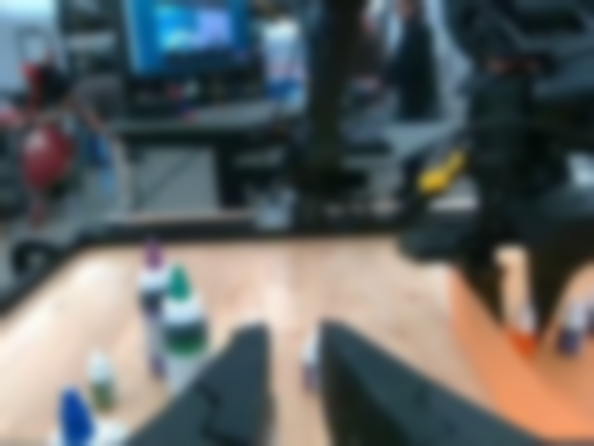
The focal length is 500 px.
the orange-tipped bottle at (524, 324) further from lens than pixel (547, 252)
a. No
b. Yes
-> b
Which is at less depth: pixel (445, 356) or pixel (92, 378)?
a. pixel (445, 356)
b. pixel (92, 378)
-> b
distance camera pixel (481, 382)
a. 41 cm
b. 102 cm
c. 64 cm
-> a
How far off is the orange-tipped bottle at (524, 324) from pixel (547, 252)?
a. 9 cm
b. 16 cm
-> a
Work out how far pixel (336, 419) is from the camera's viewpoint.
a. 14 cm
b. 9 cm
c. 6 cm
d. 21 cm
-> b
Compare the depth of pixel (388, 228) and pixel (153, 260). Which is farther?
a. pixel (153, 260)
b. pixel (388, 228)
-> b
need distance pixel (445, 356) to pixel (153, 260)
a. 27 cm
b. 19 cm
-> a
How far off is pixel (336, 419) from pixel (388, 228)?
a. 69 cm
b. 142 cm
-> a
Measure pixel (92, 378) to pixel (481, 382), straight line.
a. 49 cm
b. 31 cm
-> b
